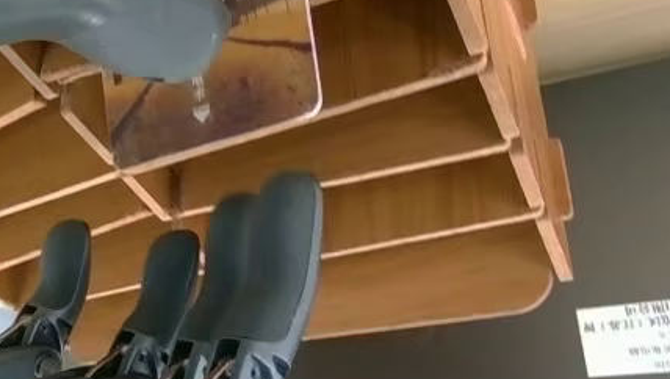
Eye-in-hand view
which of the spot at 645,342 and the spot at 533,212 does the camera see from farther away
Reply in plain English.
The spot at 645,342, it's more distant.
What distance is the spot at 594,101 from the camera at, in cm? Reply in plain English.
The camera is 35.0 cm from the spot at 594,101.
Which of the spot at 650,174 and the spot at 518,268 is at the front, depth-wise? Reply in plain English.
The spot at 518,268, by the look of it.
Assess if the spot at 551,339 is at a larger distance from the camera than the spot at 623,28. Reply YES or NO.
NO.
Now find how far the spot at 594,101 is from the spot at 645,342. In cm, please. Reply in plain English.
Roughly 12.5 cm.
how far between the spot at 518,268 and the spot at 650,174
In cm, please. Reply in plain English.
My estimate is 13.6 cm.
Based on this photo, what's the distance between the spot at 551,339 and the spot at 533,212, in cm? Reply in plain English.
Around 11.6 cm, point to point.
